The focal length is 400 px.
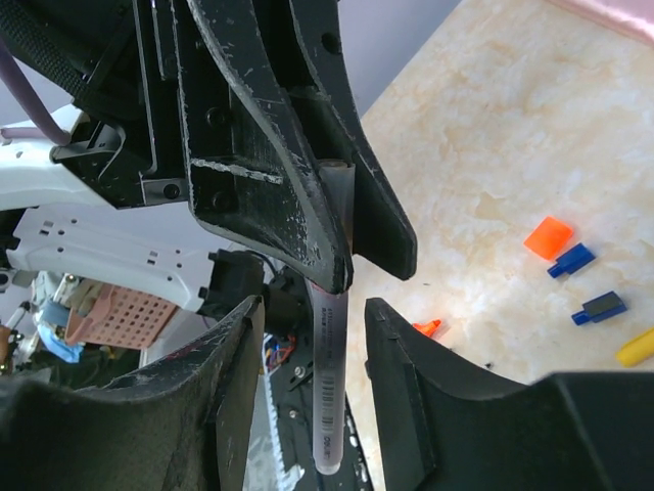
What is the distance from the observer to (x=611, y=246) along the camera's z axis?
30.2 cm

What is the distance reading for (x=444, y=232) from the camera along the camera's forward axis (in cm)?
43.1

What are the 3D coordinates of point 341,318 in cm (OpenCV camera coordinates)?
(0.5, 2.2, 12.5)

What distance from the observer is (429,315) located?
40.3cm

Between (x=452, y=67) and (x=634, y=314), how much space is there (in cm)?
39.0

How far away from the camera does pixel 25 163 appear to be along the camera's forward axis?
0.270 metres

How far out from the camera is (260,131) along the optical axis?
12.4cm

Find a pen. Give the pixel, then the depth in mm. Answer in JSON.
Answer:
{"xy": [329, 389], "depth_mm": 132}

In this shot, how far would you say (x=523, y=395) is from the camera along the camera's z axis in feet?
0.132

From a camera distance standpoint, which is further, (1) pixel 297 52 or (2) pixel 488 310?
(2) pixel 488 310

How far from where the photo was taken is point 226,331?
106mm

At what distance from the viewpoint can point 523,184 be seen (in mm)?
380

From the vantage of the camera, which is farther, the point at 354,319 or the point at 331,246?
the point at 354,319

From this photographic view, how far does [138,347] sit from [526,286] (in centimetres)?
89.7

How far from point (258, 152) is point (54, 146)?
202mm

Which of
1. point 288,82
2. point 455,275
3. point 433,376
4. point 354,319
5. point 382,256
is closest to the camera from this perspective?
point 433,376

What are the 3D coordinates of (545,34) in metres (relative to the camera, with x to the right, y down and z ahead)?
(0.238, -0.234, 0.432)

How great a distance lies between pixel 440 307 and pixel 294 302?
22.1cm
